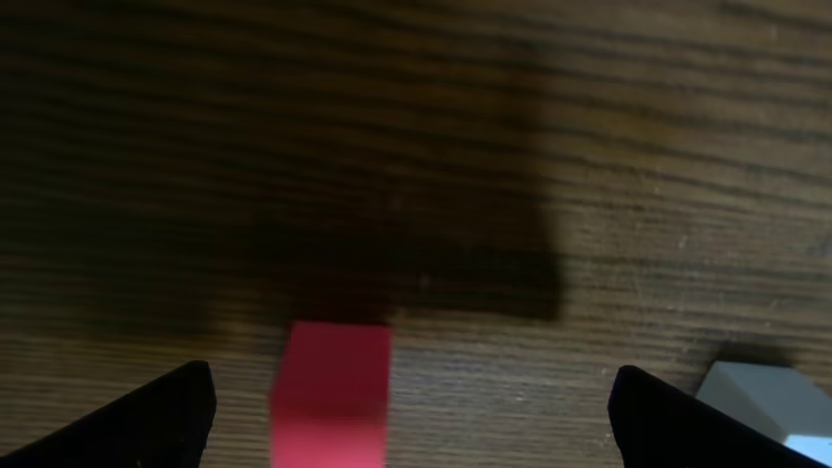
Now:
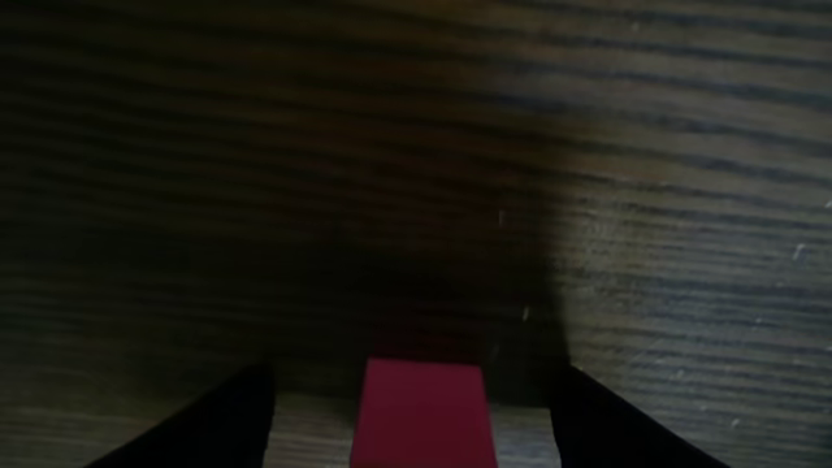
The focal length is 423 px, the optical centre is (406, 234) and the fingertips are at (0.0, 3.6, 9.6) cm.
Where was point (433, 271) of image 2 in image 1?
[346, 245]
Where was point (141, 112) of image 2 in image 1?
[90, 111]
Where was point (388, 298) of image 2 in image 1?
[309, 267]
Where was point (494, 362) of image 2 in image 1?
[403, 320]
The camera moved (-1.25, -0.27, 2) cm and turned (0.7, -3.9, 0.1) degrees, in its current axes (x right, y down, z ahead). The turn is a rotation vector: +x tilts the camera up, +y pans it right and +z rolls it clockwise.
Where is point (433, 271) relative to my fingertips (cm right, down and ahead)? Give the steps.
Match in image 1: (346, 245)
Lens distortion: small
With the camera's turn undone = (346, 245) rotated by (-0.7, 3.9, -0.1) degrees = (375, 250)
Parallax in x = 375 - 433 = -58 px
Pixels from centre = 375 - 406 = -31 px
Depth = (focal length * move right - pixels from centre * move ahead) / parallax = (423 * (-1.25) - (-31) * 2) / (-58) = (-528.75 - (-62)) / (-58) = -466.75 / (-58) = 8.0 cm
Right of the camera = (x - centre x) * depth / focal length = (433 - 406) * 8.0 / 423 = 0.5 cm
Down from the camera = (y - centre y) * depth / focal length = (271 - 234) * 8.0 / 423 = 0.7 cm
From the fingertips = (right, down, depth) - fingertips = (0.5, 0.7, 8.0) - (0.0, 3.6, 9.6) = (0.5, -2.9, -1.6) cm
Between the fingers? no
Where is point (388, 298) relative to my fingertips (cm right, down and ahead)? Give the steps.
Match in image 1: (309, 267)
Lens distortion: small
With the camera's turn undone = (309, 267) rotated by (-0.7, 3.9, -0.1) degrees = (339, 272)
Parallax in x = 339 - 388 = -49 px
Pixels from centre = 339 - 406 = -67 px
Depth = (focal length * move right - pixels from centre * move ahead) / parallax = (423 * (-1.25) - (-67) * 2) / (-49) = (-528.75 - (-134)) / (-49) = -394.75 / (-49) = 8.1 cm
Right of the camera = (x - centre x) * depth / focal length = (388 - 406) * 8.1 / 423 = -0.3 cm
Down from the camera = (y - centre y) * depth / focal length = (298 - 234) * 8.1 / 423 = 1.2 cm
From the fingertips = (right, down, depth) - fingertips = (-0.3, 1.2, 8.1) - (0.0, 3.6, 9.6) = (-0.3, -2.4, -1.5) cm
Between the fingers? no
